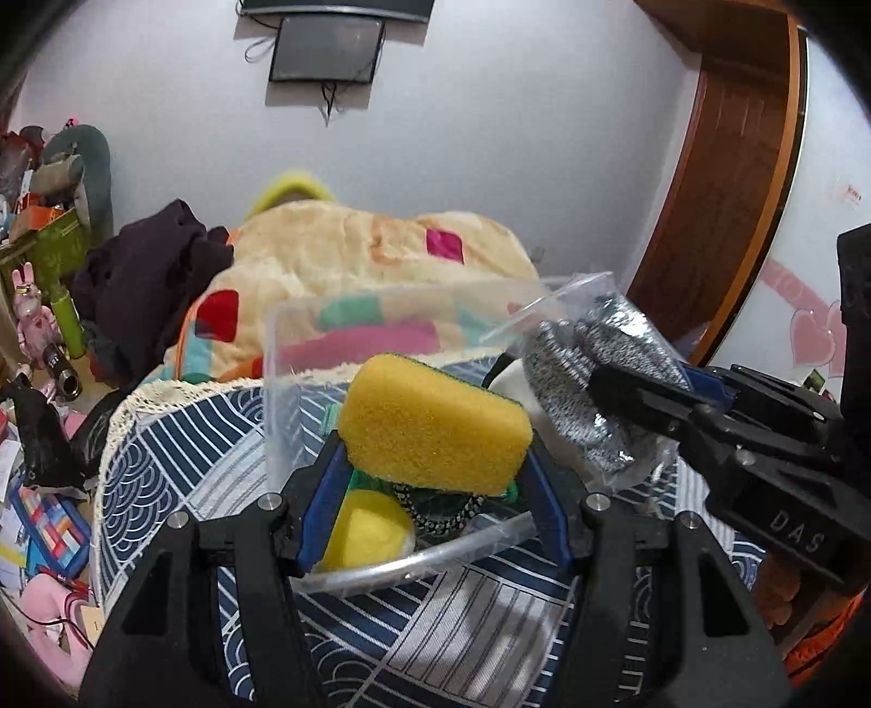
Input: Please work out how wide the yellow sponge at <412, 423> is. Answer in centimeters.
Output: About 3.9 cm.
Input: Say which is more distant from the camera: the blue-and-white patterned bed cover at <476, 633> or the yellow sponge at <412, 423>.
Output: The blue-and-white patterned bed cover.
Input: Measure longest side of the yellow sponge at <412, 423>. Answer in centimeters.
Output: About 6.2 cm.
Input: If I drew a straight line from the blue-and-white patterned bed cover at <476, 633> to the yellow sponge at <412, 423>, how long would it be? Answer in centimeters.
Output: About 12.7 cm.
